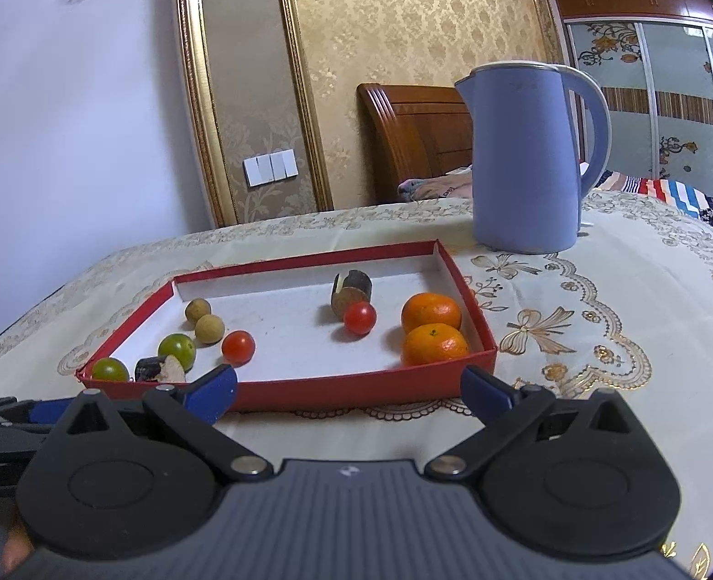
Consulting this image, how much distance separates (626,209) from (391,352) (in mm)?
554

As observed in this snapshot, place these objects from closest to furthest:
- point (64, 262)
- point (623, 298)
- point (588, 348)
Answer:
point (588, 348), point (623, 298), point (64, 262)

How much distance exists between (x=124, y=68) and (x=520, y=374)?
1233 mm

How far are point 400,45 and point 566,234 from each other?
1311 mm

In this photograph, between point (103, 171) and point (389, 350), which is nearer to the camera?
point (389, 350)

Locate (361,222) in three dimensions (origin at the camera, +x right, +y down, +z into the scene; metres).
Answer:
(0.008, -0.116, 0.581)

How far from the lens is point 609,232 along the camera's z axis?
0.390 metres

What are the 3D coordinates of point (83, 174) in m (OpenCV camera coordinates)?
(-0.826, -0.349, 0.740)

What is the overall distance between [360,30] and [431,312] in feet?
4.447

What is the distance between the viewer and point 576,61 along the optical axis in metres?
2.246

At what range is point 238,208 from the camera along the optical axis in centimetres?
100.0

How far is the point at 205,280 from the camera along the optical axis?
14.74 inches

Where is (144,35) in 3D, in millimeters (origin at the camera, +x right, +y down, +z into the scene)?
(-681, -823, 702)

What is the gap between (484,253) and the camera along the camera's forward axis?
0.385 metres

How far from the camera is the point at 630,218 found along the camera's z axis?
42.4 centimetres

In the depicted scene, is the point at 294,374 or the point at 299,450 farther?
the point at 294,374

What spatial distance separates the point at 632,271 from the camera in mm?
287

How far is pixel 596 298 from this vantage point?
26.0cm

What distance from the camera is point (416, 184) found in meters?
1.190

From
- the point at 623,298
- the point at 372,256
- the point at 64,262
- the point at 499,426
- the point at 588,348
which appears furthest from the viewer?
the point at 64,262

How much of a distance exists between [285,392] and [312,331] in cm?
10.1

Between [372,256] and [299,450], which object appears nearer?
[299,450]

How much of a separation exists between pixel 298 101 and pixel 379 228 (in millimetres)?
750
